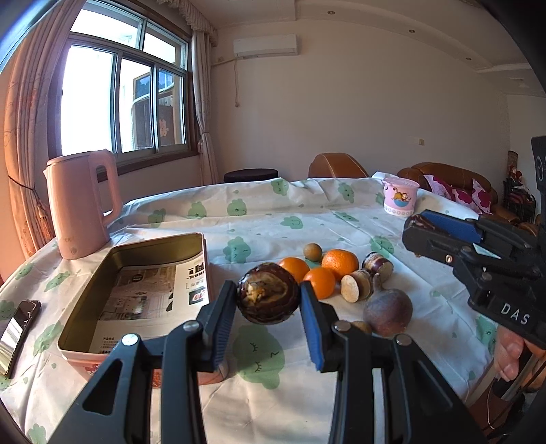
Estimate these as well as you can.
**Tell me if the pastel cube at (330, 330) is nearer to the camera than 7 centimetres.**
No pastel cube visible.

**In terms of distance from the camera, does the dark round fruit at (269, 293) exceed the point at (148, 351)?**
Yep.

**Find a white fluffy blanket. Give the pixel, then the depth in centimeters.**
White fluffy blanket not visible.

**Distance between the point at (258, 262) and the point at (308, 230) please
[centimeters] Leave out the unit.**
13.5

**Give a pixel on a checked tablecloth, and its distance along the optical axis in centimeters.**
Checked tablecloth not visible.

